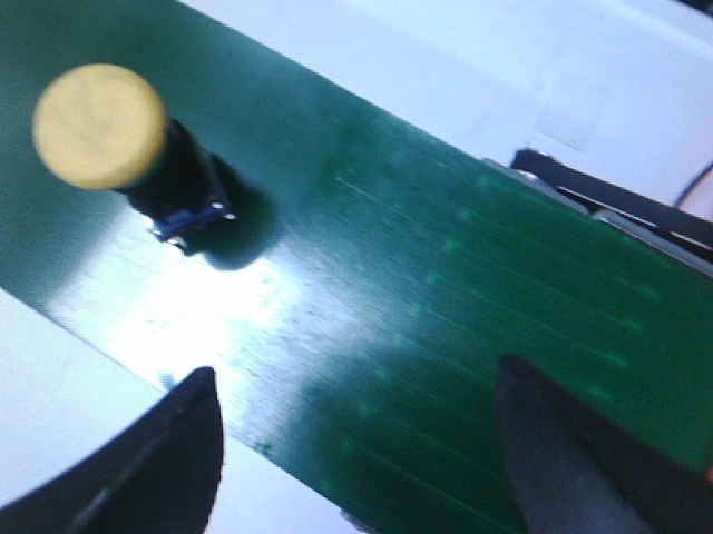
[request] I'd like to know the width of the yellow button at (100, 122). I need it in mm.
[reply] 36 millimeters
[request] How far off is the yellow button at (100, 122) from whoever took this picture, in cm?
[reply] 15.5 centimeters
